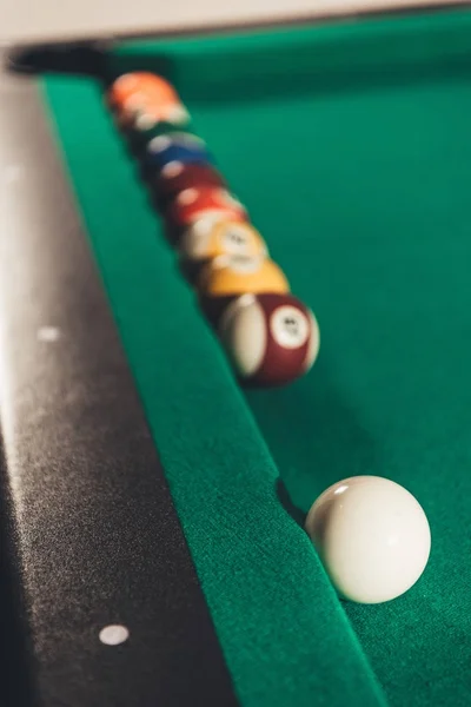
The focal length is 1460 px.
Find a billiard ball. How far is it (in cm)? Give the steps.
Position in the image: (370, 537)
Edges: (339, 481), (400, 594)
Size in the image = sqrt((400 - 339)**2 + (594 - 481)**2) = 128 px
Real size ~ 6.5 cm
Depth = focal length * real size / size in the image = 1460 * 6.5 / 128 = 74.1 cm
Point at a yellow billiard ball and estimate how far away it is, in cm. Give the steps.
Position in the image: (241, 277)
Edges: (198, 278), (285, 277)
Size in the image = sqrt((285 - 198)**2 + (278 - 277)**2) = 87 px
Real size ~ 5.6 cm
Depth = focal length * real size / size in the image = 1460 * 5.6 / 87 = 94.0 cm
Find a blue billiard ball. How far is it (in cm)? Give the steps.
Position in the image: (177, 150)
Edges: (146, 152), (207, 150)
Size in the image = sqrt((207 - 146)**2 + (152 - 150)**2) = 61 px
Real size ~ 4.7 cm
Depth = focal length * real size / size in the image = 1460 * 4.7 / 61 = 112.5 cm
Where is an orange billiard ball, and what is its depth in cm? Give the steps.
Position in the image: (220, 240)
Edges: (180, 242), (263, 239)
Size in the image = sqrt((263 - 180)**2 + (242 - 239)**2) = 83 px
Real size ~ 5.5 cm
Depth = focal length * real size / size in the image = 1460 * 5.5 / 83 = 96.7 cm
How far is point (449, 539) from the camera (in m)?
0.776
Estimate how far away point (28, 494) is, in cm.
74.2
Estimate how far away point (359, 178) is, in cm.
117.5
